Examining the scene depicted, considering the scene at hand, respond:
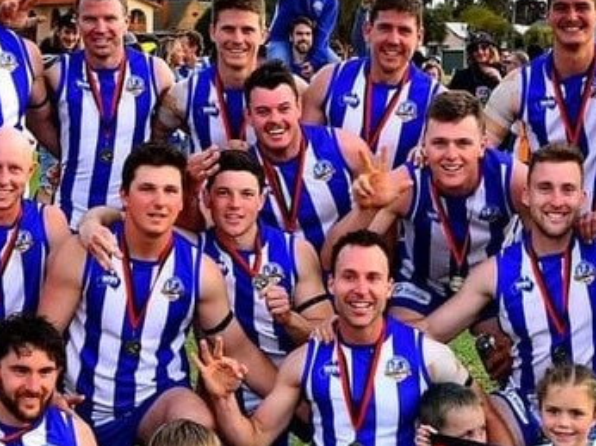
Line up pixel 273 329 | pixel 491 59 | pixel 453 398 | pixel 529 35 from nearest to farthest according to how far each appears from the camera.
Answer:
1. pixel 453 398
2. pixel 273 329
3. pixel 491 59
4. pixel 529 35

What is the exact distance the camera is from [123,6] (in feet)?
20.1

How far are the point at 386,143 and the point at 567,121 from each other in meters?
0.78

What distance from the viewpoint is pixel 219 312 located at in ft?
16.5

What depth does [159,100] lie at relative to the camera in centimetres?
616

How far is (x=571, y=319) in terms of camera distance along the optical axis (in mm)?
4889

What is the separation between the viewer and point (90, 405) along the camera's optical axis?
4.97 m

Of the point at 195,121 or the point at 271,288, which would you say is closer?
the point at 271,288

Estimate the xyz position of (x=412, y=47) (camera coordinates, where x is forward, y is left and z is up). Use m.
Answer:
(5.94, -0.51, 0.78)

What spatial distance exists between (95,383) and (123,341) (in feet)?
0.63

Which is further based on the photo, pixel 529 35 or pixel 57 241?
pixel 529 35

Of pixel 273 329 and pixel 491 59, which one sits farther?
pixel 491 59

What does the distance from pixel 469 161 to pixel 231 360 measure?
4.45 feet

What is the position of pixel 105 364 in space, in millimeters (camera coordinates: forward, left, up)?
(4959, 730, -536)

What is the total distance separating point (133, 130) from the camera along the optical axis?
6.08 m

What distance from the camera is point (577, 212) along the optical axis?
16.3 feet

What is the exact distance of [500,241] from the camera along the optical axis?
218 inches

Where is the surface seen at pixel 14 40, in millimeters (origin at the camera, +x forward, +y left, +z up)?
(5901, 1270, 819)

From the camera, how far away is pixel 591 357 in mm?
4909

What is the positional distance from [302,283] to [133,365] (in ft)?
2.53

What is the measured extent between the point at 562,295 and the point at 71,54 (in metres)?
2.65

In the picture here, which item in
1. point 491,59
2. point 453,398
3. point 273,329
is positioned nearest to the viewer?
point 453,398

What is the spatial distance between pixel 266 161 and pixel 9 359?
69.1 inches
